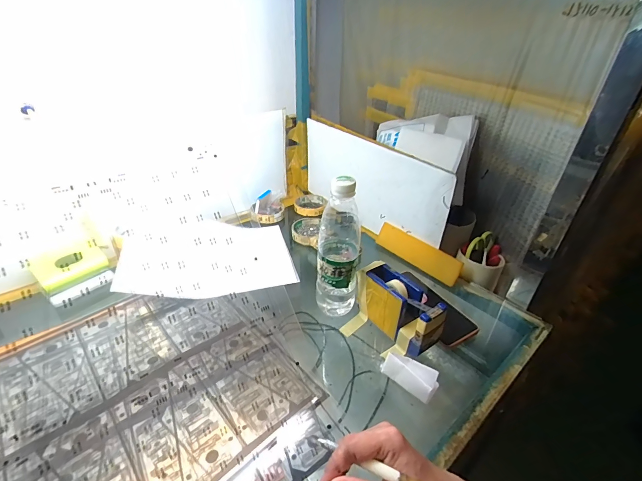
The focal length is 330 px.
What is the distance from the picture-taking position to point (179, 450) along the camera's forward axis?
35.8cm

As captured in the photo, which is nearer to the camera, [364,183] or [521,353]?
[521,353]

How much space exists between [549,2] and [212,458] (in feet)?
2.465

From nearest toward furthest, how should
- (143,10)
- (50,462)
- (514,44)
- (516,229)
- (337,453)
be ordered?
(337,453)
(50,462)
(514,44)
(516,229)
(143,10)

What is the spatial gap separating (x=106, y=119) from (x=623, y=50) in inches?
32.87

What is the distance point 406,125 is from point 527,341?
0.464m

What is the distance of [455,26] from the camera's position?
61.9 centimetres

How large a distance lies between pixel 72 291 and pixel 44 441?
0.879ft

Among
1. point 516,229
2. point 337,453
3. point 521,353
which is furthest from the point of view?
point 516,229

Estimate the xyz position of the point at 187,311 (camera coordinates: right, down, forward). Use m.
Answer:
(-0.221, 0.117, 0.538)

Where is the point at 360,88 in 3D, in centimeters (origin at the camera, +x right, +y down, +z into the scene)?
(10.9, -41.8, 89.3)

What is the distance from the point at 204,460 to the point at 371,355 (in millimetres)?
384

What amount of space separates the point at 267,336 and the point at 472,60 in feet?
2.031

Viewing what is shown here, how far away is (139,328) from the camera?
502 mm

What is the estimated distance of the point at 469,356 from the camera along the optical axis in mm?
670

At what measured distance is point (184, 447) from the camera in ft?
1.183

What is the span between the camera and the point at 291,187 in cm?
92.9

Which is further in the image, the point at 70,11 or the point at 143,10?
the point at 143,10

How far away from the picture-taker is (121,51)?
0.659 metres

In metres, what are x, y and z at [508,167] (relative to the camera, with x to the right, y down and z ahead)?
(0.344, -0.134, 0.599)

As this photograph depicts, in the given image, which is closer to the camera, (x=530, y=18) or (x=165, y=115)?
(x=530, y=18)

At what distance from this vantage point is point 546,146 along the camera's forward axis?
20.86 inches

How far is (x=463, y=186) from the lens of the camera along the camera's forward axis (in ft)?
2.167
